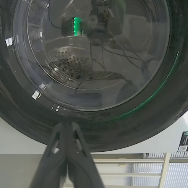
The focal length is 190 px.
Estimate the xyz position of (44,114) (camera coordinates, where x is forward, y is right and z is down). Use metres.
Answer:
(0.375, -0.103, 0.043)

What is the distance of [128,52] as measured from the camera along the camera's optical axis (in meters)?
0.367

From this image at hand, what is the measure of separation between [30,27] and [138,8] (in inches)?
7.94

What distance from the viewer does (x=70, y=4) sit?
0.340 meters

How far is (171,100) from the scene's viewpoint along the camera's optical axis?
1.171 feet

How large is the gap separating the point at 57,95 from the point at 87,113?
0.246ft

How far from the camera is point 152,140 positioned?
440 mm

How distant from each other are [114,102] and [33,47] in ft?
0.656

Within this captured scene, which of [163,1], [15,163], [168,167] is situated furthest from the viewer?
[168,167]

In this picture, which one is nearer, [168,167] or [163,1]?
[163,1]

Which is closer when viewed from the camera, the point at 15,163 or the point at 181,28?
the point at 181,28

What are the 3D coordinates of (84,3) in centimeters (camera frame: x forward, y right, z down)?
(34.2, -1.8, -16.7)

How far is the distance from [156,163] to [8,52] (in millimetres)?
1402

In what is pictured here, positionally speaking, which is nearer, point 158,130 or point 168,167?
point 158,130

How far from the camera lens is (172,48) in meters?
0.337

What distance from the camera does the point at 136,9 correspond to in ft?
1.111

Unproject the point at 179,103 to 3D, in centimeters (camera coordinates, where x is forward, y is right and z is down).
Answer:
(35.5, 15.2, 1.8)

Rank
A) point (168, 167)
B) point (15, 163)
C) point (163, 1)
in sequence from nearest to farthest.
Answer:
point (163, 1), point (15, 163), point (168, 167)

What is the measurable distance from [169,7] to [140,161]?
4.275ft

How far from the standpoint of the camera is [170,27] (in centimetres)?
32.8

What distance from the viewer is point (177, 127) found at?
1.377 feet

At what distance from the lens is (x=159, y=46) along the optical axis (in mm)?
352

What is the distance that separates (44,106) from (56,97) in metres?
0.035
